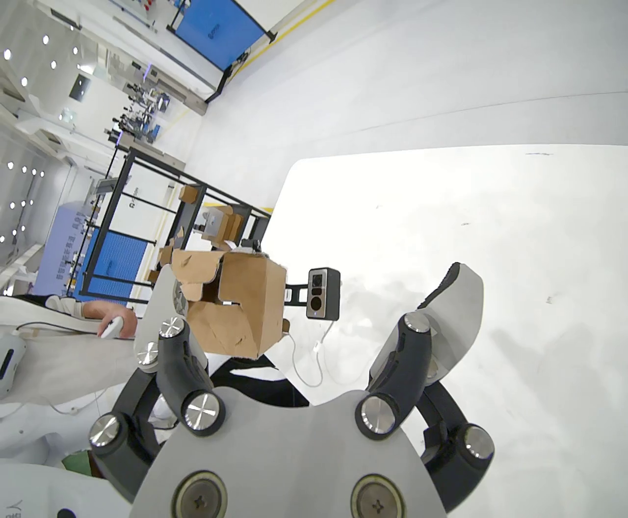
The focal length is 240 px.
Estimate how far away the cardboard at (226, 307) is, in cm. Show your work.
Actual size ≈ 8.2 cm
Opposite edges: (223, 354), (230, 251)
Size in the image = √((230 − 223)² + (354 − 251)²) = 103 px
Distance from the camera = focal length × actual size / size in the image = 240 × 8.2 / 103 = 19.1 cm
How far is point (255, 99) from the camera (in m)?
3.155
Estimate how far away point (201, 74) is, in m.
3.938
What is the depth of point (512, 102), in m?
0.981
